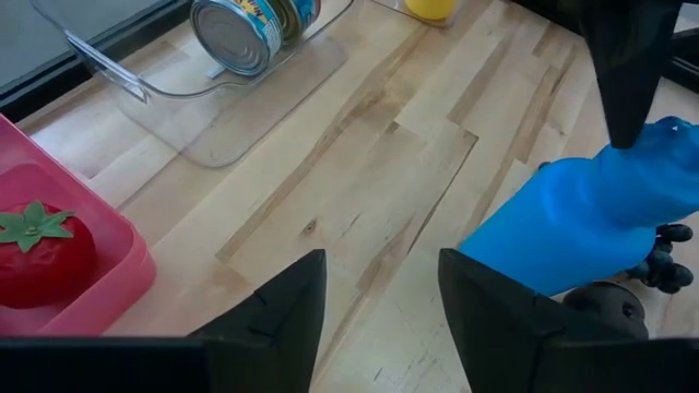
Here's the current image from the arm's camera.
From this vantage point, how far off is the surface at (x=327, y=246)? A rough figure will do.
Roughly 31 centimetres.
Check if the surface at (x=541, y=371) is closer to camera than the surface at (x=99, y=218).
Yes
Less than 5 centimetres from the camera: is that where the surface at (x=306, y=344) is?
No
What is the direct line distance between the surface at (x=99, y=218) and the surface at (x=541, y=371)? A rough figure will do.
Just about 33 centimetres.
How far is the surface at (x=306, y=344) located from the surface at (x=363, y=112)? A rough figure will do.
About 33 centimetres, straight-line.
